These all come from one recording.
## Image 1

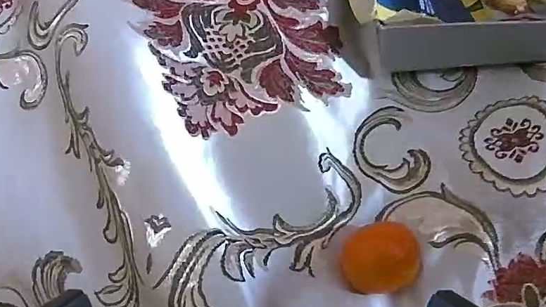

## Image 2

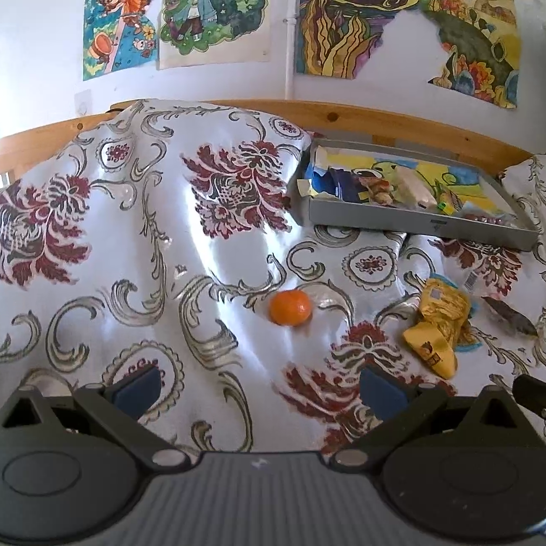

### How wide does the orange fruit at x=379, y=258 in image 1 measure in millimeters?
42

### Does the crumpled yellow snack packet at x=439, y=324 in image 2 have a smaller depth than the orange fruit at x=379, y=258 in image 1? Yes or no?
no

